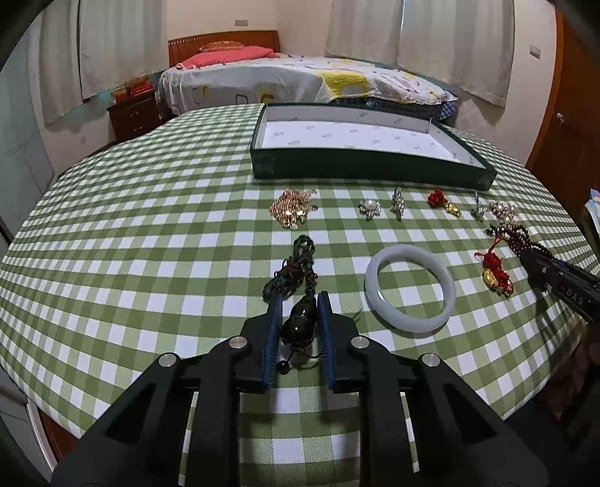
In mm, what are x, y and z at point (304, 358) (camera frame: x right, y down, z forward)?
(3, 64, 115)

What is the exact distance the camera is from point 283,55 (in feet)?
6.394

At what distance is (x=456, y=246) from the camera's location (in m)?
0.176

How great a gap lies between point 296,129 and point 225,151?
0.123 m

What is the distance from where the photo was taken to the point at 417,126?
1.243 feet

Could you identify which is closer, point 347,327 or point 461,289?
point 347,327

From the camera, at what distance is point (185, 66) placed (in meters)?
1.421

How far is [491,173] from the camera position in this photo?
0.227 meters

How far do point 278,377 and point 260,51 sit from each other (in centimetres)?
248.0

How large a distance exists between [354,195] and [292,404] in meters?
0.186

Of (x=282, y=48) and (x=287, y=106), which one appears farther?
(x=282, y=48)

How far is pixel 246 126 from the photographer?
0.357 meters

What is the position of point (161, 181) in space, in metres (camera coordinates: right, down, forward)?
(-0.166, -0.072, 0.236)

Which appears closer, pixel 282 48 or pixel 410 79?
pixel 410 79

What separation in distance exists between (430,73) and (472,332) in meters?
1.913

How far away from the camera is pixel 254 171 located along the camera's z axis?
226 mm

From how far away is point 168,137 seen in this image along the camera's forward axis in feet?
1.128

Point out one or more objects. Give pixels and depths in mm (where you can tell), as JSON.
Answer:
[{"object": "bed", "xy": [300, 80], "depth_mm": 564}, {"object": "dark gourd pendant", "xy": [297, 326], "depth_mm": 100}, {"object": "white jade bangle", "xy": [410, 286]}, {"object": "open green box", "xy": [368, 165], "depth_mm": 226}]
